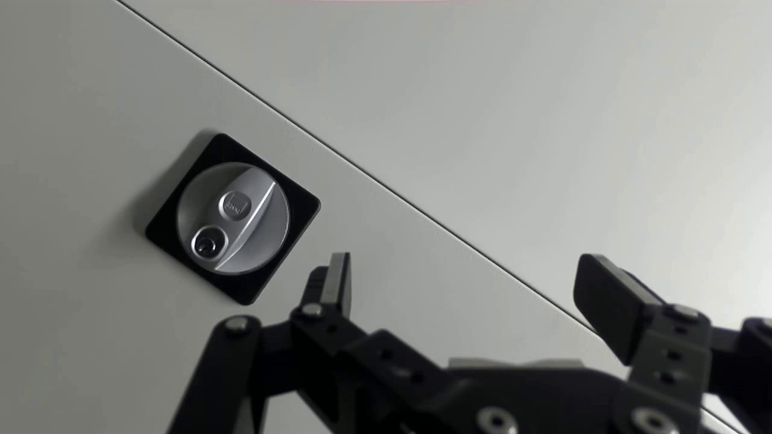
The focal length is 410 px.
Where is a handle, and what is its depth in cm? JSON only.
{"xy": [235, 218], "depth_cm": 27.5}
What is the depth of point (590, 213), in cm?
31.9
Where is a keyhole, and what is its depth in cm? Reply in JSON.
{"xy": [208, 245], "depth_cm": 27.1}
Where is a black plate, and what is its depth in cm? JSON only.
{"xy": [298, 202], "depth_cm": 29.0}
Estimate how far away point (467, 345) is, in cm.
29.7
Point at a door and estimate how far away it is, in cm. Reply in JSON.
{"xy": [78, 337], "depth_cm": 27.5}
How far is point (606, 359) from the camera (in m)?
0.307
